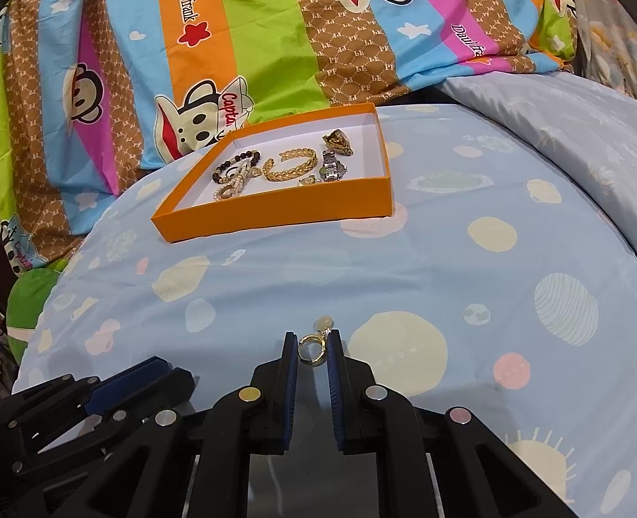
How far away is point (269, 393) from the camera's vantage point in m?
0.080

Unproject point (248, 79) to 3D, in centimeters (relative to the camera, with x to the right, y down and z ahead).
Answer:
(-12.8, -33.5, 41.9)

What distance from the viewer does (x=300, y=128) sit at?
1.137ft

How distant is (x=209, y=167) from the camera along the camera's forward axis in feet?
1.019

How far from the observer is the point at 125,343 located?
0.164m

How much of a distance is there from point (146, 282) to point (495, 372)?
0.260 m

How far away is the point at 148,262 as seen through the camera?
0.228 m

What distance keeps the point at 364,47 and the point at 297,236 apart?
17.33 inches

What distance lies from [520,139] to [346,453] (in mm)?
359

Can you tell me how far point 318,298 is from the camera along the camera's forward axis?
0.506 feet

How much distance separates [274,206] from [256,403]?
149mm

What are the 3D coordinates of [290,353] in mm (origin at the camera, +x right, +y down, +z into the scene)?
(-11, 37, 102)

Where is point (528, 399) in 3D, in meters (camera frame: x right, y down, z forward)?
(0.095, 0.061, 0.084)

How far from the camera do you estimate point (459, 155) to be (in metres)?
0.231

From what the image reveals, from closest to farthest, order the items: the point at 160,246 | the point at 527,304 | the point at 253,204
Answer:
the point at 527,304, the point at 253,204, the point at 160,246

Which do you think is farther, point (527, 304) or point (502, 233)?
point (502, 233)

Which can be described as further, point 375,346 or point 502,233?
point 502,233

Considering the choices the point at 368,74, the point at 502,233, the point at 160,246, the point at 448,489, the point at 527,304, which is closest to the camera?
the point at 448,489

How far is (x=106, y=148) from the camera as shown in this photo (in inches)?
19.00

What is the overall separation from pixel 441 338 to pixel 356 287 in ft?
0.183

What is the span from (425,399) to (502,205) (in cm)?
15.4

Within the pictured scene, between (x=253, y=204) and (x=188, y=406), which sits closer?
(x=188, y=406)

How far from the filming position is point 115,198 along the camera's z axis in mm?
524
